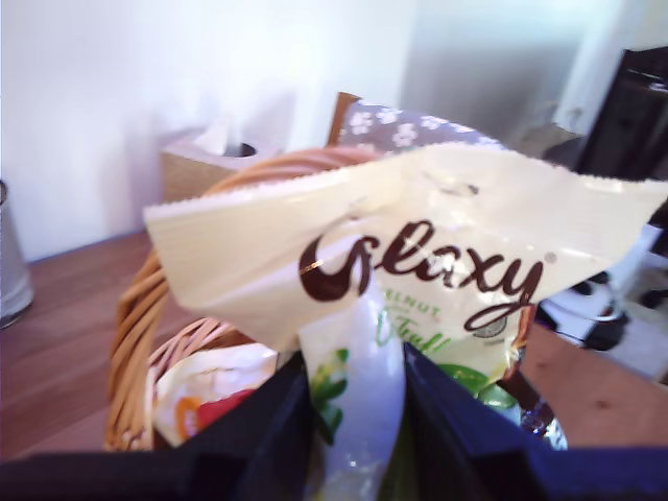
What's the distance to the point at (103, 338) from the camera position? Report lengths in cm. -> 44.1cm
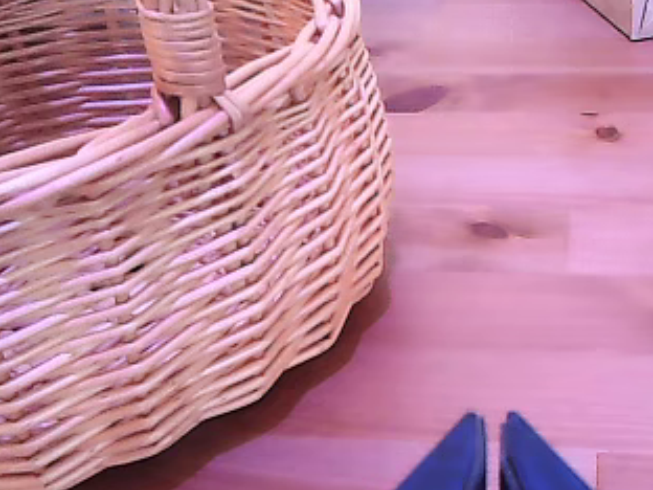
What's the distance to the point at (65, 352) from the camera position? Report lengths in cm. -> 26.7cm
